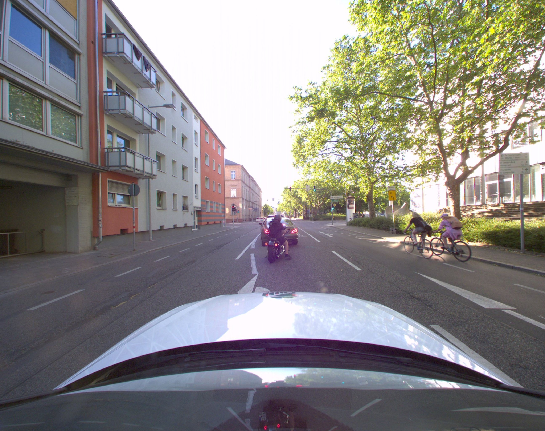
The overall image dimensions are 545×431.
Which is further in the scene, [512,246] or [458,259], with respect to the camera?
[512,246]

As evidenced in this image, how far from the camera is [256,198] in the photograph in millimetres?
76793

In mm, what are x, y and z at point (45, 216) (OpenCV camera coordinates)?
(-10269, 105, 9061)

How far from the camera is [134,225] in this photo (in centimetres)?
1194

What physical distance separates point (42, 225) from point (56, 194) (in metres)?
1.47

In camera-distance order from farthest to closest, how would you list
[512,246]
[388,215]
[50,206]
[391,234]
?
[388,215] → [391,234] → [50,206] → [512,246]

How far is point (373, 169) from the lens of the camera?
2118 cm

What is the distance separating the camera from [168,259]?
25.8 feet

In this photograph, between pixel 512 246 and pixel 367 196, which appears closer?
pixel 512 246

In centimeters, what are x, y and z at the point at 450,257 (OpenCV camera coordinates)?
(626, 154, 734)

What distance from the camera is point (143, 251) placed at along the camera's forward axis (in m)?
9.62

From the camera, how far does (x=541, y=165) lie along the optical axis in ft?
55.7

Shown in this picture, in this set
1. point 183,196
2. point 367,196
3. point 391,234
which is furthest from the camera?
point 367,196

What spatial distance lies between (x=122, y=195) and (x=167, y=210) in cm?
366

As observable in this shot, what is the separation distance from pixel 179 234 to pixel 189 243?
5.79 metres

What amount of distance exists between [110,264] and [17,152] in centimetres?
427

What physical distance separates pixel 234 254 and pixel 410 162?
17.1 meters

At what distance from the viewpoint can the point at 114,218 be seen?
10.6m

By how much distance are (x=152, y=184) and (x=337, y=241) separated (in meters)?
12.5

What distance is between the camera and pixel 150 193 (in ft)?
43.2

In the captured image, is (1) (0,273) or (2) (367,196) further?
(2) (367,196)

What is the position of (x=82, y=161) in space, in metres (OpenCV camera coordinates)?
(-8.66, -2.35, 9.13)

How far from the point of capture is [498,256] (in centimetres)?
696
